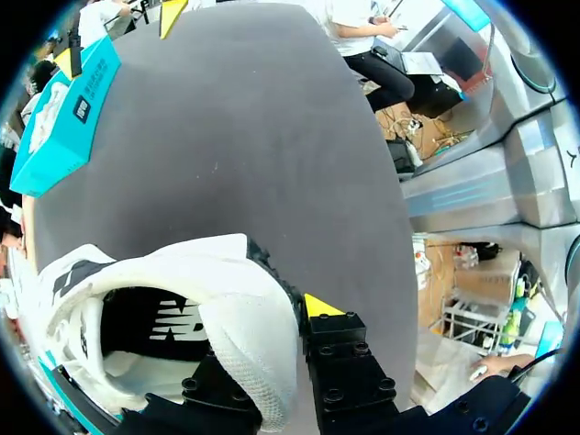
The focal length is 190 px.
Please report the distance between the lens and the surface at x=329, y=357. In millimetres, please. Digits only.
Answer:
61
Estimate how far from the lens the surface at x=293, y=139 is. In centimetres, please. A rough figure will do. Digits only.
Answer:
32
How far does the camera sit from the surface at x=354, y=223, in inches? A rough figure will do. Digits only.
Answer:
13
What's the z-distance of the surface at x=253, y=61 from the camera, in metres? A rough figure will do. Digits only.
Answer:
0.33
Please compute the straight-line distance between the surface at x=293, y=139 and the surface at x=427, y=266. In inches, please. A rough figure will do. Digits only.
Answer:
37
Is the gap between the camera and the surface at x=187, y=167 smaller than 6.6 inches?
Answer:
no
